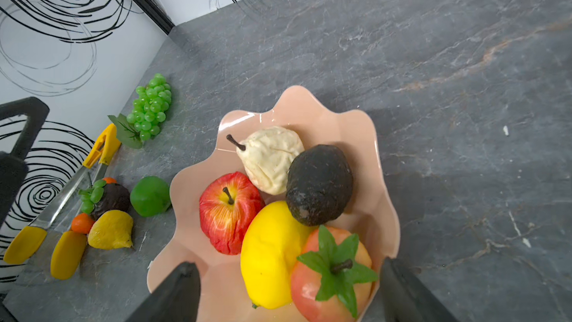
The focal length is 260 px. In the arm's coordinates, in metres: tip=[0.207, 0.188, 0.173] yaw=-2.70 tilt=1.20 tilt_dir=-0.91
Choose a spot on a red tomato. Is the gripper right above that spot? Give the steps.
Red tomato: at (331, 280)
Going straight down, the gripper lands at: (354, 299)
Error right in the image ≈ -0.011 m
Error up in the image ≈ 0.010 m
Image right, in the arm's axes = (cos(yaw), sin(yaw)) = (cos(-2.70), sin(-2.70)) = (-0.904, -0.427)
Image up, in the arm's axes = (-sin(yaw), cos(yaw)) = (0.427, -0.904)
Move = error right · image right + error up · image up = -0.011 · (-0.904, -0.427) + 0.010 · (0.427, -0.904) = (0.014, -0.004) m
Target = tip + move = (0.207, 0.188) + (0.014, -0.004) = (0.221, 0.184) m
Distance to move = √(0.014² + (-0.004)²) = 0.015 m
Lined up (within 0.02 m)? 0.015 < 0.02, so yes
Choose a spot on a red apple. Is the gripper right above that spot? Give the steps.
Red apple: at (228, 211)
Going straight down, the gripper lands at: (354, 299)
Error right in the image ≈ -0.111 m
Error up in the image ≈ 0.072 m
Image right, in the arm's axes = (cos(yaw), sin(yaw)) = (cos(-2.70), sin(-2.70)) = (-0.904, -0.427)
Image up, in the arm's axes = (-sin(yaw), cos(yaw)) = (0.427, -0.904)
Move = error right · image right + error up · image up = -0.111 · (-0.904, -0.427) + 0.072 · (0.427, -0.904) = (0.131, -0.018) m
Target = tip + move = (0.207, 0.188) + (0.131, -0.018) = (0.338, 0.170) m
Distance to move = √(0.131² + (-0.018)²) = 0.132 m
Lined up (within 0.02 m)? 0.132 ≥ 0.02, so no
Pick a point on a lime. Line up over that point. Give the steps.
Lime: at (150, 197)
Going straight down, the gripper lands at: (354, 299)
Error right in the image ≈ -0.289 m
Error up in the image ≈ 0.138 m
Image right, in the arm's axes = (cos(yaw), sin(yaw)) = (cos(-2.70), sin(-2.70)) = (-0.904, -0.427)
Image up, in the arm's axes = (-sin(yaw), cos(yaw)) = (0.427, -0.904)
Move = error right · image right + error up · image up = -0.289 · (-0.904, -0.427) + 0.138 · (0.427, -0.904) = (0.320, -0.001) m
Target = tip + move = (0.207, 0.188) + (0.320, -0.001) = (0.527, 0.187) m
Distance to move = √(0.320² + (-0.001)²) = 0.320 m
Lined up to begin with (within 0.02 m)? 0.320 ≥ 0.02, so no
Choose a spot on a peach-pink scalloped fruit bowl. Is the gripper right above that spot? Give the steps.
Peach-pink scalloped fruit bowl: at (301, 102)
Going straight down, the gripper lands at: (354, 299)
Error right in the image ≈ -0.039 m
Error up in the image ≈ 0.181 m
Image right, in the arm's axes = (cos(yaw), sin(yaw)) = (cos(-2.70), sin(-2.70)) = (-0.904, -0.427)
Image up, in the arm's axes = (-sin(yaw), cos(yaw)) = (0.427, -0.904)
Move = error right · image right + error up · image up = -0.039 · (-0.904, -0.427) + 0.181 · (0.427, -0.904) = (0.113, -0.147) m
Target = tip + move = (0.207, 0.188) + (0.113, -0.147) = (0.320, 0.041) m
Distance to move = √(0.113² + (-0.147)²) = 0.185 m
Lined up (within 0.02 m)? 0.185 ≥ 0.02, so no
